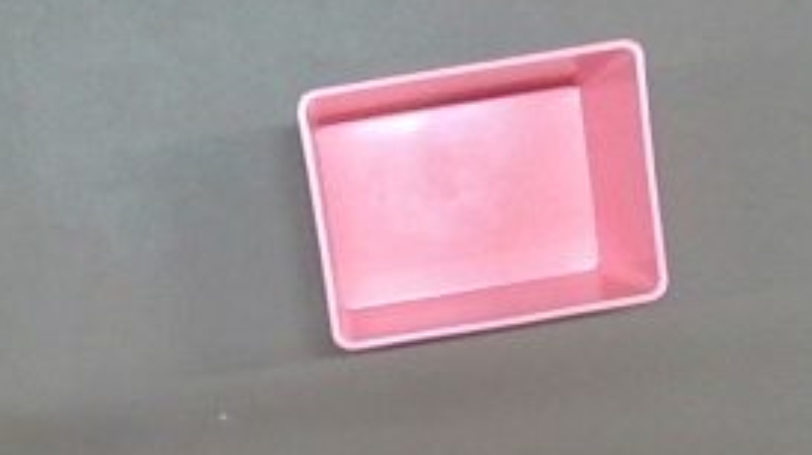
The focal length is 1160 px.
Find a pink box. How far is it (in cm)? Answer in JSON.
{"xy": [483, 188], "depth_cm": 54.7}
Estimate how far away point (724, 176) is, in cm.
54.8
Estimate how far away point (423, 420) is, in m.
0.565
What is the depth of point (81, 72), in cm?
53.5
